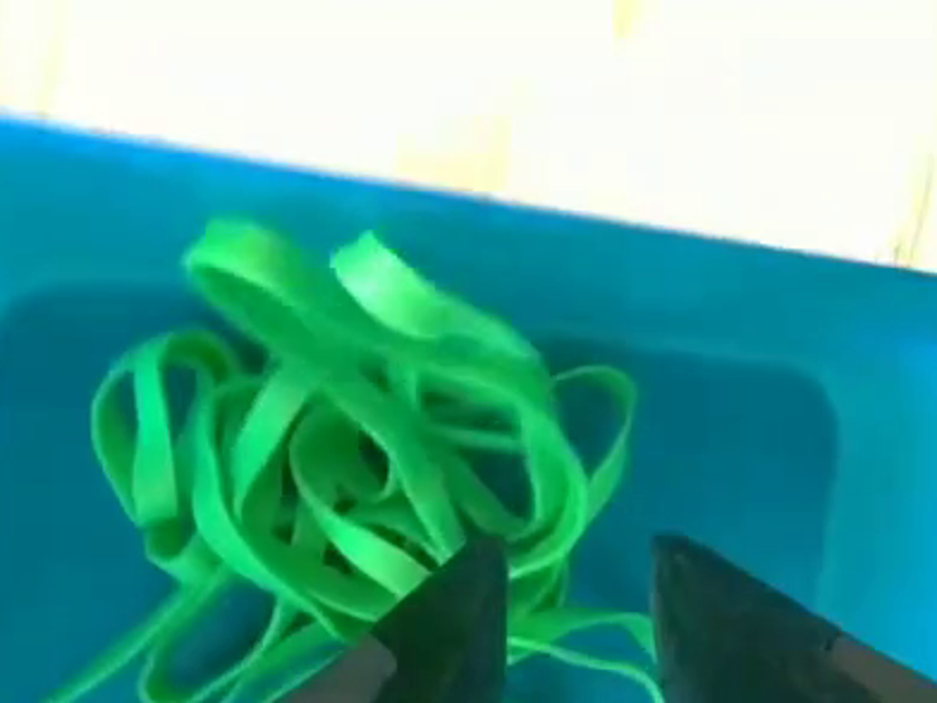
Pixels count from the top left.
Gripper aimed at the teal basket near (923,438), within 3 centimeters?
No.
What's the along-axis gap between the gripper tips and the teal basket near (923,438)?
Estimated 4.6 centimeters.
